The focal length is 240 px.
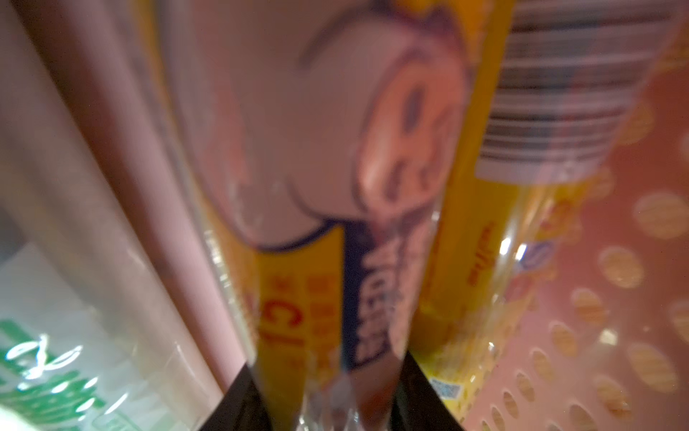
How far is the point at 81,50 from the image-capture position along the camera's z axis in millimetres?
63

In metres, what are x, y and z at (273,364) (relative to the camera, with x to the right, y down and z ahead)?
(-0.018, 0.039, 0.066)

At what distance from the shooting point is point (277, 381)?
0.067 meters

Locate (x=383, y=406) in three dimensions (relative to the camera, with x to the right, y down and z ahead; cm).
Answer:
(1.3, 5.3, 7.1)

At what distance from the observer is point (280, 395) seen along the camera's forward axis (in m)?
0.067

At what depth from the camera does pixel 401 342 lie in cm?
7.4

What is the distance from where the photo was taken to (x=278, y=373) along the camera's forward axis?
67mm

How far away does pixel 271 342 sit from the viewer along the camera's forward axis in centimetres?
6.5

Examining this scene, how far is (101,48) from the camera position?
0.063m

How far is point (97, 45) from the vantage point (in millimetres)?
63

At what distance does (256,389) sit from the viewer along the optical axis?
0.068 metres

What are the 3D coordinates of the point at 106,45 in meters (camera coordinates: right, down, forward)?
(-0.061, -0.040, 0.063)
